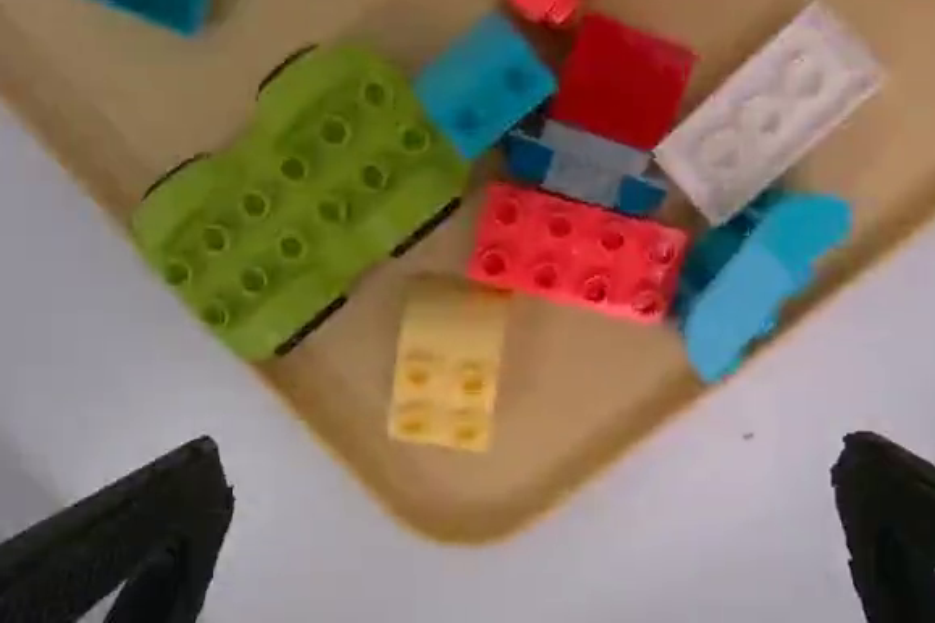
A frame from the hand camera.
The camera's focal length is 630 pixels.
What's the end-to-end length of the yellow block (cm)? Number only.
5.3
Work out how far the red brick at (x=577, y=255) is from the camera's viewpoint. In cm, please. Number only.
19.5
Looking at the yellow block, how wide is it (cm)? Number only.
3.2
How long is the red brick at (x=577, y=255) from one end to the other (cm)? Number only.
6.3
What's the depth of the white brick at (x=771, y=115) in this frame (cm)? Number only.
18.5
